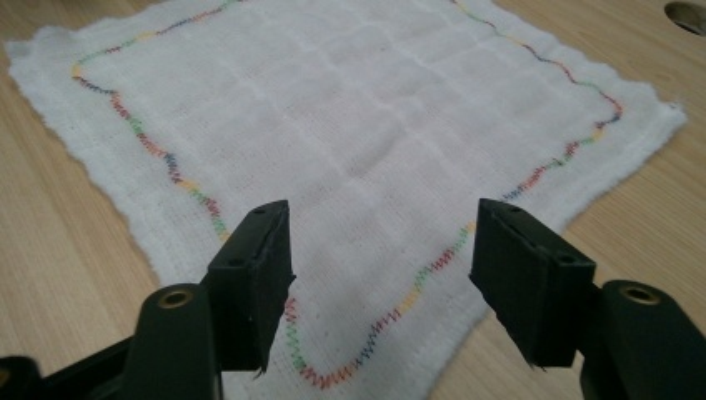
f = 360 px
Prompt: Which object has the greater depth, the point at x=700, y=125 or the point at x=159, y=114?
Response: point at x=700, y=125

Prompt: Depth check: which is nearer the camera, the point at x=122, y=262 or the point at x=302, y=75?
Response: point at x=122, y=262

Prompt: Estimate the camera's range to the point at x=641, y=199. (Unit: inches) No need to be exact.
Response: 7

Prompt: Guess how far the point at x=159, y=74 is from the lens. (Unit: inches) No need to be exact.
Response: 8

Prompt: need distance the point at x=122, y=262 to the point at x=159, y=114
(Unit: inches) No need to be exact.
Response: 3

